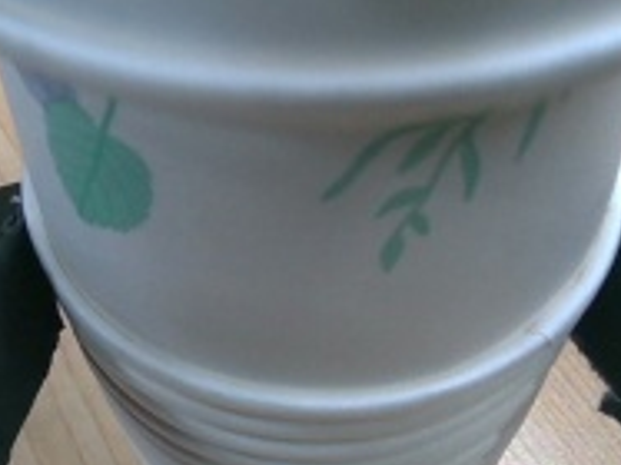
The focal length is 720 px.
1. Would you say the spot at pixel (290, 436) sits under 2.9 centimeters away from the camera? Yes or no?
No.
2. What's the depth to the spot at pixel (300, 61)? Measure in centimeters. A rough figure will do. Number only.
4
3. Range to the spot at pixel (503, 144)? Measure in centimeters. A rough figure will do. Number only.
5
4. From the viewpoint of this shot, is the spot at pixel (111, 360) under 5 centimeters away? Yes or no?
No.
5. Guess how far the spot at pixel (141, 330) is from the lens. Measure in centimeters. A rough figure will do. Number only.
6
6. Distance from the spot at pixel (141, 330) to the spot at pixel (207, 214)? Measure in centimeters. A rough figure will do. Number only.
2
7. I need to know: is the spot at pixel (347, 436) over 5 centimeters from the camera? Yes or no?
Yes.
